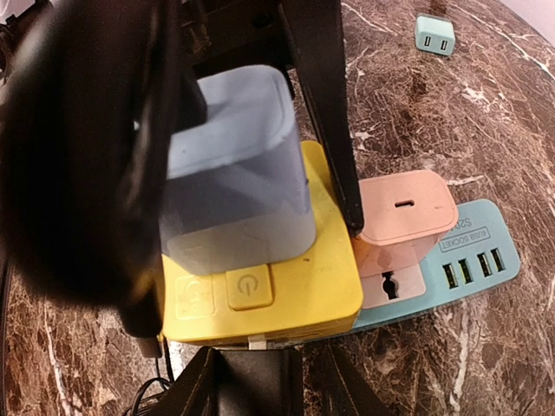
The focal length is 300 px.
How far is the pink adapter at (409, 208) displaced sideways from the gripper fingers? 5.0 cm to the right, more or less.
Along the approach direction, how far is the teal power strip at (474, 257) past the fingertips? 4.0 cm along the approach axis.
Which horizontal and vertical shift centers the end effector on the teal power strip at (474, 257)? Move 10.3 cm to the right and 1.1 cm up to align with the teal power strip at (474, 257).
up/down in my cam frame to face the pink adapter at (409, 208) Direction: up.
